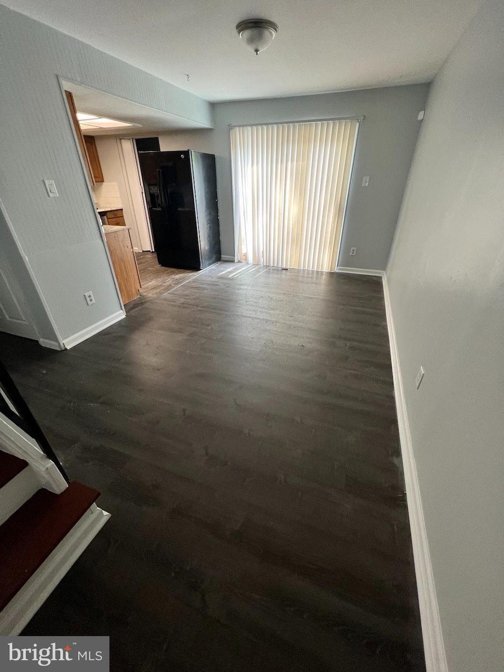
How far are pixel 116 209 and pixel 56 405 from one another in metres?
4.97

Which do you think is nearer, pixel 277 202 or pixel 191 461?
pixel 191 461

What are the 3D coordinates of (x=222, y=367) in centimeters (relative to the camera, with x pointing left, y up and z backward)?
(25, -27, -231)

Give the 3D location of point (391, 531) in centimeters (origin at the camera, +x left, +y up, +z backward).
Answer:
(-63, -89, -123)

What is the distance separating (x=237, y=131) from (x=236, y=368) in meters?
3.88

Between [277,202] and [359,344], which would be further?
[277,202]

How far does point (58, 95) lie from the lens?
213 centimetres

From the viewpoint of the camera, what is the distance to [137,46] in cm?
227

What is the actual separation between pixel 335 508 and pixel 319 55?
355 cm

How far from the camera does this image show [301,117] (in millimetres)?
3727

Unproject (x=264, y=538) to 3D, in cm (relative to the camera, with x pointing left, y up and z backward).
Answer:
(-5, -90, -120)

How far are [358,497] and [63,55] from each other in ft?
11.9

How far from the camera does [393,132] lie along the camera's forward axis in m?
3.49

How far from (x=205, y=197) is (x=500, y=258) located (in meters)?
4.34

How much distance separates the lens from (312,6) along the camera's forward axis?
68.9 inches

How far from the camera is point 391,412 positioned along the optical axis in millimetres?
1845

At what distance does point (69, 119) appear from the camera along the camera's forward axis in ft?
7.36

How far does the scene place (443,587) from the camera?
3.02ft

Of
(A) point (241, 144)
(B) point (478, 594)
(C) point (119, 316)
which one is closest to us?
(B) point (478, 594)

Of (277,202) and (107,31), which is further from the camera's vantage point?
(277,202)

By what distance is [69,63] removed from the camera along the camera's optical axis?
213 centimetres

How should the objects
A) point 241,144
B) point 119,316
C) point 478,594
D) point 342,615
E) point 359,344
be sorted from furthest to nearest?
point 241,144 > point 119,316 > point 359,344 > point 342,615 > point 478,594

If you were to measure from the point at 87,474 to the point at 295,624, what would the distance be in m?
1.19
